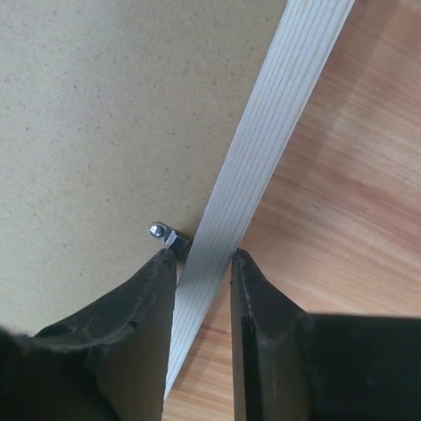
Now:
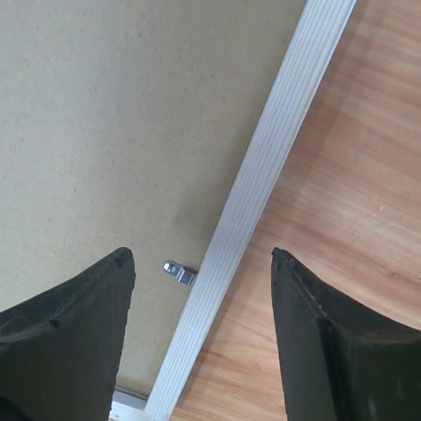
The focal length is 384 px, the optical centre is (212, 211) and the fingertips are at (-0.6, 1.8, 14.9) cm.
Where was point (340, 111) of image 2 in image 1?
[399, 5]
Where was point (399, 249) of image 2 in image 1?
out of view
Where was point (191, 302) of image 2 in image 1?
[187, 275]
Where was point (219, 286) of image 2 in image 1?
[224, 253]
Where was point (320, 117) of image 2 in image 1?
[370, 15]
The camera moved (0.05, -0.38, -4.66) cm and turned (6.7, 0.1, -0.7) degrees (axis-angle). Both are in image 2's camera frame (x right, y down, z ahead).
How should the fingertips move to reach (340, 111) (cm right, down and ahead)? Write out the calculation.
Same point in image 1: (399, 5)
Lens distortion: small
Without the rotation = (399, 5) rotated by (-6.7, -0.1, 0.7) degrees = (390, 62)
Disparity in x = 390 − 340 = 50 px
Pixels from centre = 390 − 212 = 178 px
Depth = (focal length × move right − pixels from centre × move ahead) / disparity = (384 × 0.05 − 178 × (-4.66)) / 50 = (19.2 − (-829.48)) / 50 = 848.68 / 50 = 17.0 cm
Right of the camera = (x − centre x) × depth / focal length = (340 − 212) × 17.0 / 384 = 5.7 cm
Down from the camera = (y − centre y) × depth / focal length = (111 − 211) × 17.0 / 384 = -4.4 cm
Offset = (right, down, depth) − fingertips = (5.7, -4.4, 17.0) − (-0.6, 1.8, 14.9) = (6.3, -6.2, 2.1) cm
Between the fingers? no
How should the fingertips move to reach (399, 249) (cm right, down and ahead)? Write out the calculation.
Same point in image 1: out of view, so can't triangulate
Depth ≈ 18.5 cm
Right of the camera = (x − centre x) × depth / focal length = (399 − 212) × 18.5 / 384 = 9.0 cm
Down from the camera = (y − centre y) × depth / focal length = (249 − 211) × 18.5 / 384 = 1.8 cm
Offset = (right, down, depth) − fingertips = (9.0, 1.8, 18.5) − (-0.6, 1.8, 14.9) = (9.6, 0.0, 3.6) cm
Between the fingers? no
